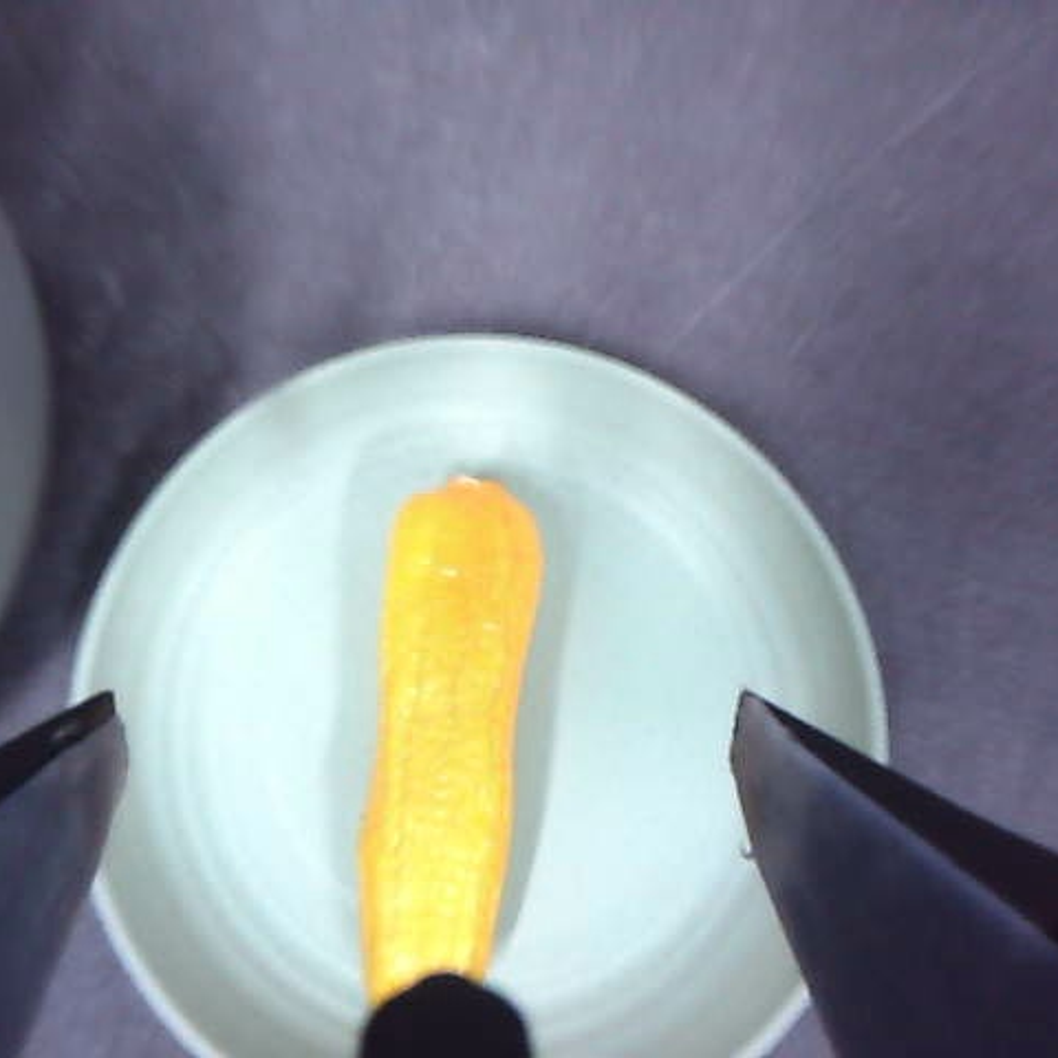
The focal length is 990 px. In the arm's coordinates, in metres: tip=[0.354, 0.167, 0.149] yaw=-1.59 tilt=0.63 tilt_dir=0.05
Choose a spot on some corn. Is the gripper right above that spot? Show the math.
Corn: at (450, 728)
Spot straight below the gripper: (446, 746)
Offset right in the image ≈ 0.001 m
Offset up in the image ≈ 0.004 m
Image right, in the arm's axes = (cos(yaw), sin(yaw)) = (cos(-1.59), sin(-1.59)) = (-0.019, -1.000)
Image up, in the arm's axes = (-sin(yaw), cos(yaw)) = (1.000, -0.019)
Move = offset right × image right + offset up × image up = 0.001 × (-0.019, -1.000) + 0.004 × (1.000, -0.019) = (0.004, -0.001) m
Goal = tip + move = (0.354, 0.167) + (0.004, -0.001) = (0.358, 0.166) m
Length of the move = √(0.004² + (-0.001)²) = 0.004 m
Lined up (within 0.02 m)? 0.004 < 0.02, so yes
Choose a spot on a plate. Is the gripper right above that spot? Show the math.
Plate: at (697, 576)
Spot straight below the gripper: (446, 746)
Offset right in the image ≈ 0.066 m
Offset up in the image ≈ 0.046 m
Image right, in the arm's axes = (cos(yaw), sin(yaw)) = (cos(-1.59), sin(-1.59)) = (-0.019, -1.000)
Image up, in the arm's axes = (-sin(yaw), cos(yaw)) = (1.000, -0.019)
Move = offset right × image right + offset up × image up = 0.066 × (-0.019, -1.000) + 0.046 × (1.000, -0.019) = (0.045, -0.067) m
Goal = tip + move = (0.354, 0.167) + (0.045, -0.067) = (0.399, 0.100) m
Length of the move = √(0.045² + (-0.067)²) = 0.081 m
Lined up (within 0.02 m)? 0.081 ≥ 0.02, so no
